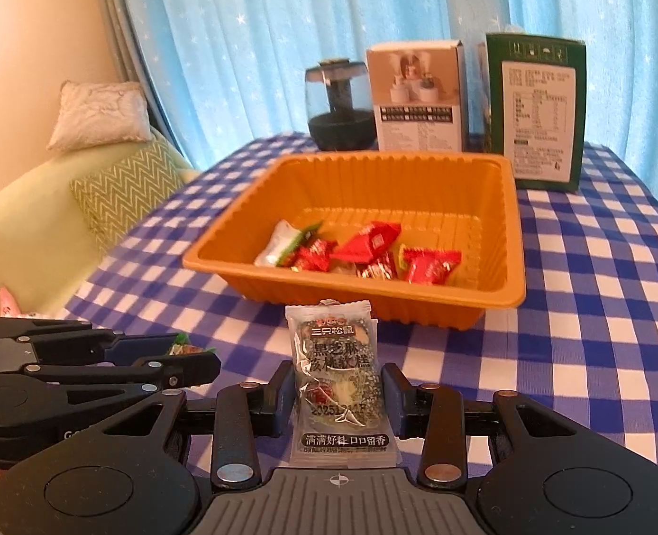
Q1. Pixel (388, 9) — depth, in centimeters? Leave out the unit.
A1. 65.0

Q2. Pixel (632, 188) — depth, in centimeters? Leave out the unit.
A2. 36.9

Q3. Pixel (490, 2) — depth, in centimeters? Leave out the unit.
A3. 46.6

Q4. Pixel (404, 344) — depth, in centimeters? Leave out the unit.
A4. 26.2

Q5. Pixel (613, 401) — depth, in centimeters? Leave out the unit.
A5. 17.5

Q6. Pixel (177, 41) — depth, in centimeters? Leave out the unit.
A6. 103.5

